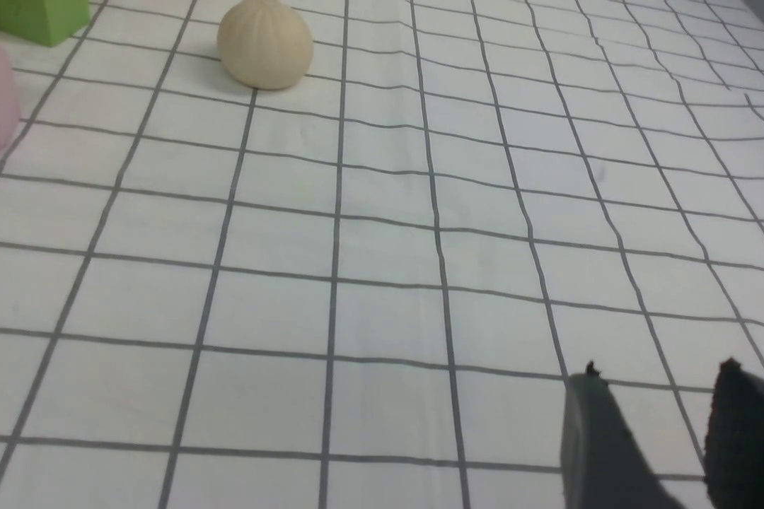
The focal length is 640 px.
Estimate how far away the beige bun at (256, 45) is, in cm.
34.0
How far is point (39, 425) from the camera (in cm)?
20.6
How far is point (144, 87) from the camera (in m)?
0.339
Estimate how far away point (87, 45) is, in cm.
35.5
